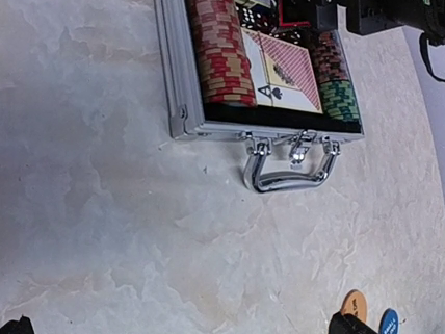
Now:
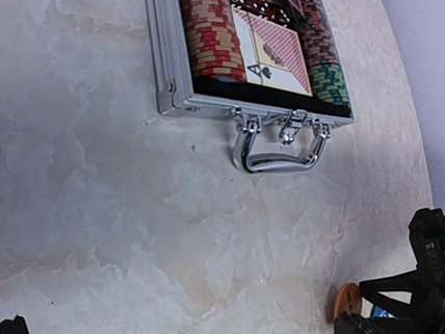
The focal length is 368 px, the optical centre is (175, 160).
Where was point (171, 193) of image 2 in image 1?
[183, 215]
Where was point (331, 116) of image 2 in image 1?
[341, 133]
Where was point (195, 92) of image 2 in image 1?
[206, 119]
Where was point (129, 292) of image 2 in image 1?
[143, 311]
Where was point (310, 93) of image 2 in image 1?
[320, 110]
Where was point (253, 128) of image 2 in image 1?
[263, 150]
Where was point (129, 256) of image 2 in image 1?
[143, 277]
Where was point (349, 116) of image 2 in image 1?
[360, 131]
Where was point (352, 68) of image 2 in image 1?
[364, 79]
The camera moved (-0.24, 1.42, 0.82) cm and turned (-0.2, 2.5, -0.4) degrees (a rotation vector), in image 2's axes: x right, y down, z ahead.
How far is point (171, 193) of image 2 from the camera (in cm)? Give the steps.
Same point in image 1: (183, 215)
Lens distortion: small
With the camera's turn undone = (183, 215) rotated by (0.2, -2.5, 0.4) degrees = (167, 214)
Shift in y = 214 - 193 = 21 px
Pixels from centre = 214 - 160 = 54 px
Depth = (focal length * move down - pixels from centre * move ahead) / shift = (368 * 1.42 - 54 * 0.82) / 21 = (522.56 - 44.28) / 21 = 478.28 / 21 = 22.8 cm
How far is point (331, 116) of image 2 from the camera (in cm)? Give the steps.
Same point in image 1: (341, 133)
Lens distortion: too large to triangulate
Depth by eye ~ 29.8 cm
